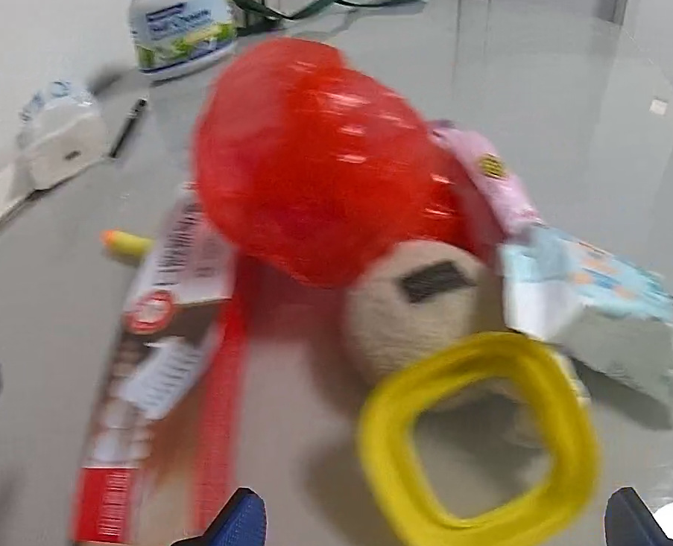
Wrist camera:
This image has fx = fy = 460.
far object the spot at <304, 471> vs the spot at <643, 57>: the spot at <643, 57>
viewer distance to the spot at <448, 208>: 8.2 inches
the spot at <546, 156> distance from viewpoint: 12.2 inches
the spot at <348, 355> camera depth: 8.0 inches
depth to the spot at <118, 266>: 11.1 inches
the spot at <205, 400> distance to camera: 6.7 inches
est. distance the spot at <546, 156> to the spot at <348, 355>: 8.7 inches
